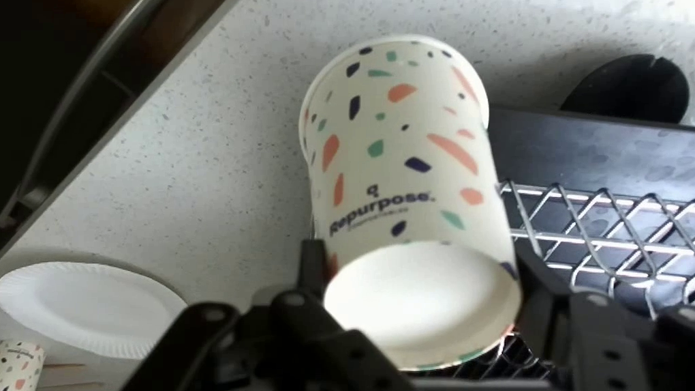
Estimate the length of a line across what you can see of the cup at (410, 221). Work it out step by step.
Physical size ≈ 12.3 cm
Opposite edges: (382, 38), (433, 368)
Size in pixels = √((433 − 382)² + (368 − 38)²) = 334 px
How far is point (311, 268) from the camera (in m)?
0.142
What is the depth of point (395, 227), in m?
0.134
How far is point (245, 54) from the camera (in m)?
0.318
